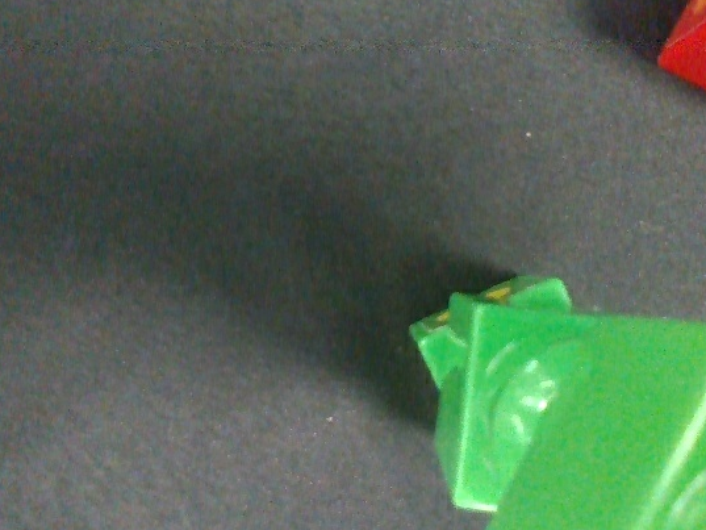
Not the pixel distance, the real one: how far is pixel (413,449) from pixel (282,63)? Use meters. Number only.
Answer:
0.099
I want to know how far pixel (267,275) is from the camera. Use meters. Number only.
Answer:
0.196
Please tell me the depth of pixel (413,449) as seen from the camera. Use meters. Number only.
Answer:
0.195
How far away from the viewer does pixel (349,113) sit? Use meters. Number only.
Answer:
0.195
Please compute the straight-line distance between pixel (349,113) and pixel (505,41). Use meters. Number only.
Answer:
0.042
